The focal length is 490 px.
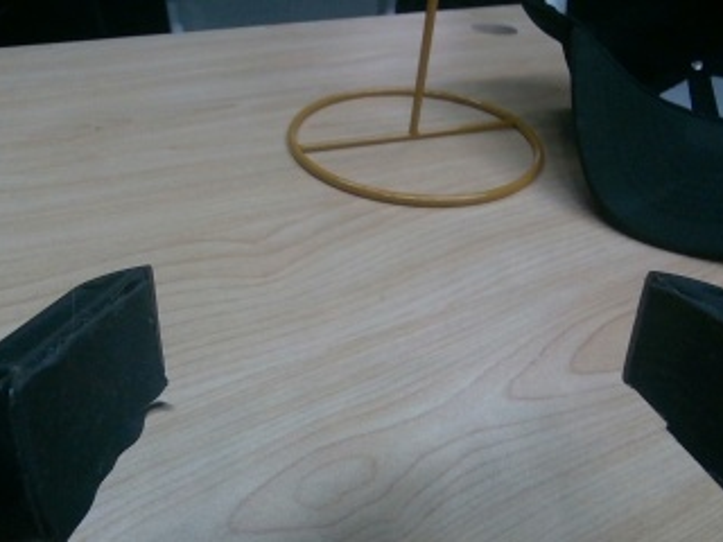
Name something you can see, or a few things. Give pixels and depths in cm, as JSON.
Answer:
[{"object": "cap", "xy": [694, 170], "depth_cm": 24.0}]

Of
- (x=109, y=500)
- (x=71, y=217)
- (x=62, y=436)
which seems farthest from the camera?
(x=71, y=217)

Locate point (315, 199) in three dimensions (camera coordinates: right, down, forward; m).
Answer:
(-0.025, -0.038, 0.260)

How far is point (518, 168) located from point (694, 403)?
0.235 metres

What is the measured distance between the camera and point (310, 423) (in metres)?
0.158

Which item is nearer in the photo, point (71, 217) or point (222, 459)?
point (222, 459)

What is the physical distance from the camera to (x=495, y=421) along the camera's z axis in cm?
16.2

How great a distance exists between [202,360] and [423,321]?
0.280 ft

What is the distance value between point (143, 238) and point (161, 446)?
0.113 meters

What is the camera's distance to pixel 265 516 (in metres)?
0.135

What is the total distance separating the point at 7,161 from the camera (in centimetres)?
27.7

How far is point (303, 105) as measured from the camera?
35.9cm

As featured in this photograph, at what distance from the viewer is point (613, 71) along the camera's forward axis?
262 mm

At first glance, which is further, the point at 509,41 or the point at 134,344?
the point at 509,41

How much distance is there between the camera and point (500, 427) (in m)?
0.160

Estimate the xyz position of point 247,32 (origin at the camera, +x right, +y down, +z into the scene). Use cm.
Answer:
(-11.6, -24.3, 49.4)

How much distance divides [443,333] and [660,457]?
8.0cm

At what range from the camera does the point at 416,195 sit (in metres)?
0.260
